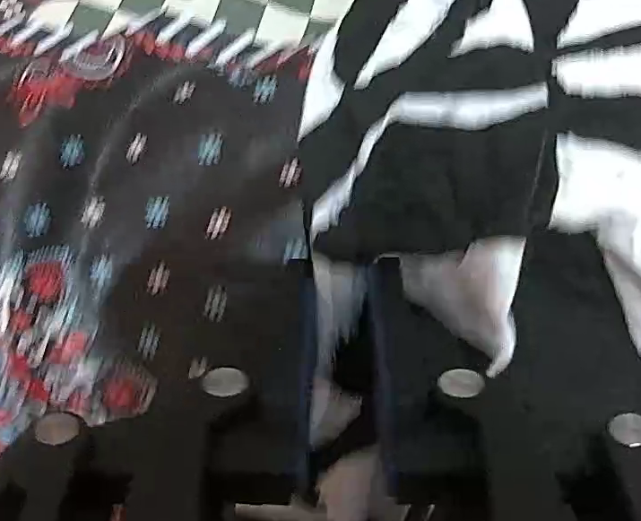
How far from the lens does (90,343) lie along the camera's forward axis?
0.137 meters

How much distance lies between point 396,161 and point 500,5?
5.0cm

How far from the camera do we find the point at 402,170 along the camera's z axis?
0.117 m

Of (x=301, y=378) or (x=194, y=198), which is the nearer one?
(x=301, y=378)

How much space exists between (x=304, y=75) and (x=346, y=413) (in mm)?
92

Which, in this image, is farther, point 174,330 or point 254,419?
point 174,330

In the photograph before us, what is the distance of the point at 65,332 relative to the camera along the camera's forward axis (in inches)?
5.32

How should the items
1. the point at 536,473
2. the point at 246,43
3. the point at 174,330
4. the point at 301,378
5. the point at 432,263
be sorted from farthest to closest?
the point at 246,43
the point at 174,330
the point at 432,263
the point at 301,378
the point at 536,473

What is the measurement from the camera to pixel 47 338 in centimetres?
13.2

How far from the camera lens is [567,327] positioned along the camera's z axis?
0.108 meters

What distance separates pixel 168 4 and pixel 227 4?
0.093 feet

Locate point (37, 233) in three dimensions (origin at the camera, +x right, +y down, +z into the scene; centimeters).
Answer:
(-7.6, -0.4, 13.4)

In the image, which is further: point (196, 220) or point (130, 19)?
point (130, 19)

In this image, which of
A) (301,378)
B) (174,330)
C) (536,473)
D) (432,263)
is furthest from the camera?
(174,330)

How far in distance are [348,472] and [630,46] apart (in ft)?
0.394

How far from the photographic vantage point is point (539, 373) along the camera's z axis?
105mm

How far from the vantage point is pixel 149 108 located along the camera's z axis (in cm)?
14.9

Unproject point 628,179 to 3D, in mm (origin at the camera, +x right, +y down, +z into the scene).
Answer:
(70, -15, 110)

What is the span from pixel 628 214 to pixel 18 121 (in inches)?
6.27

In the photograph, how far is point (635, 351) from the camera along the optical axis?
112 millimetres

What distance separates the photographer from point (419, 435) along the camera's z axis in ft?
0.243

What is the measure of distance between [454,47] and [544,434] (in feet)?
0.298

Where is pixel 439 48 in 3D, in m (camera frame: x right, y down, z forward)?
(0.028, -0.050, 0.122)
